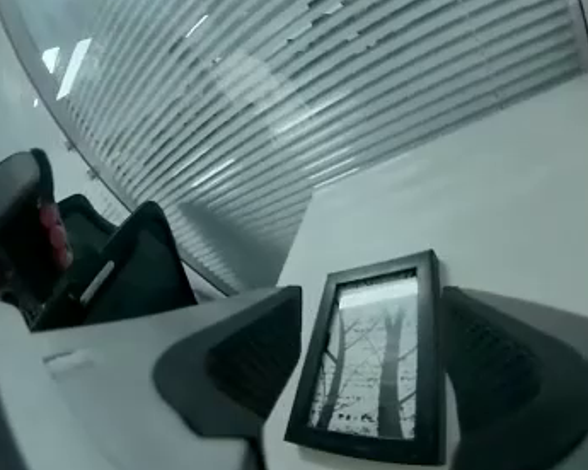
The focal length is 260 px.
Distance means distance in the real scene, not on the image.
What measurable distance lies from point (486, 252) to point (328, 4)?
0.364 meters

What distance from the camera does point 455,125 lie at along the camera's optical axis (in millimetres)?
301

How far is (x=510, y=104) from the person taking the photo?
24.5 centimetres

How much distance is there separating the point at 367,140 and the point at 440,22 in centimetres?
21.0

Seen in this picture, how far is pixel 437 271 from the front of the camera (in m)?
0.201

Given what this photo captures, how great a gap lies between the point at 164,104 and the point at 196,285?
2.146 feet

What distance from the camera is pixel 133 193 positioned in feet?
2.351

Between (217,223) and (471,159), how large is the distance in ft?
1.952

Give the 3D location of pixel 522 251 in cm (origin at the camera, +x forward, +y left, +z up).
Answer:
(15.3, -17.1, -2.4)

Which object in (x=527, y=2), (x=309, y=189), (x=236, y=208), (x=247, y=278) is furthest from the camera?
(x=247, y=278)

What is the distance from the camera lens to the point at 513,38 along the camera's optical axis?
0.189m

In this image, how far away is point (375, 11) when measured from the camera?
239 millimetres

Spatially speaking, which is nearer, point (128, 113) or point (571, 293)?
point (571, 293)

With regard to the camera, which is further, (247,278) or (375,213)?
(247,278)

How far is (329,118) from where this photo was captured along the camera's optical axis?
1.239ft

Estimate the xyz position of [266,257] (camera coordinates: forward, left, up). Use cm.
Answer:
(72.3, 7.3, -6.1)

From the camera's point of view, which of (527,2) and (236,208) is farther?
(236,208)

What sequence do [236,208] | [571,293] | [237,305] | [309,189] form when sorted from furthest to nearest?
[236,208] > [309,189] > [571,293] > [237,305]

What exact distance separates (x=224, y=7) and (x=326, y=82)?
0.674 feet

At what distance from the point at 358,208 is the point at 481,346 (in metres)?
0.282

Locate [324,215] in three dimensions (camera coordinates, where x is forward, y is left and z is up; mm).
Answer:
(383, -44, 28)

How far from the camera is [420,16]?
22.0cm

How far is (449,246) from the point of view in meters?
0.208
